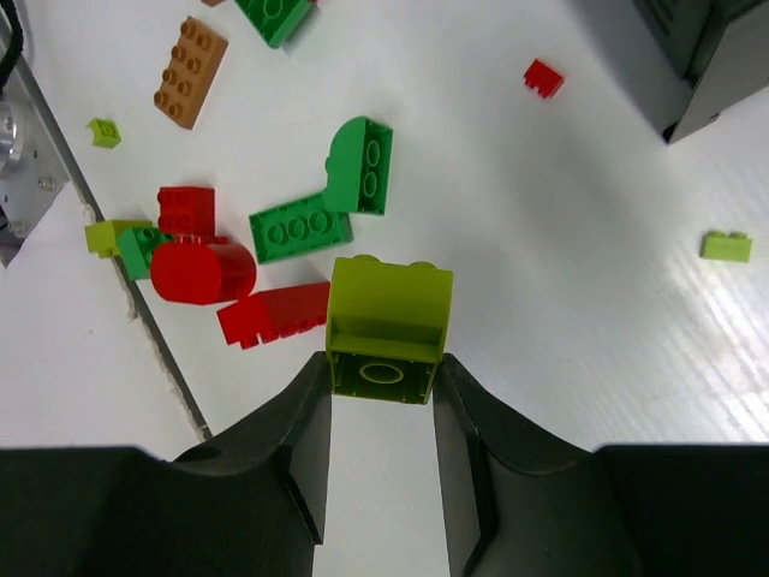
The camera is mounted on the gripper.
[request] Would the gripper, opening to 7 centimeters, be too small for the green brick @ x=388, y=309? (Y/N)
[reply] N
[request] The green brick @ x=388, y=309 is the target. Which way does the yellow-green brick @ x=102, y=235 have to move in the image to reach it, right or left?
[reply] right
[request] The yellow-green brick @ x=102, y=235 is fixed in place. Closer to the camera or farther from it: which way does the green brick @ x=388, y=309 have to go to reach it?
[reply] farther
